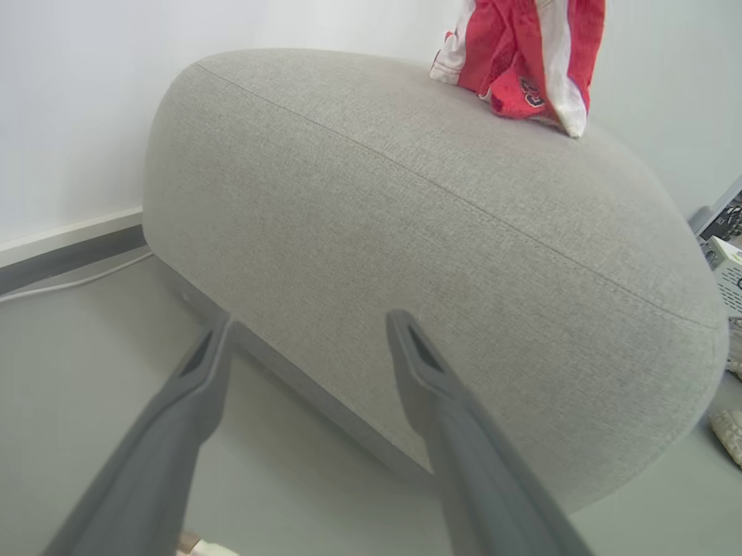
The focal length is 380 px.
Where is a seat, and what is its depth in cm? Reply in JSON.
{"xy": [426, 232], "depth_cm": 27.2}
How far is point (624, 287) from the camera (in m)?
0.236
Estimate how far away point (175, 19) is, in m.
0.476
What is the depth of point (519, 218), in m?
0.259
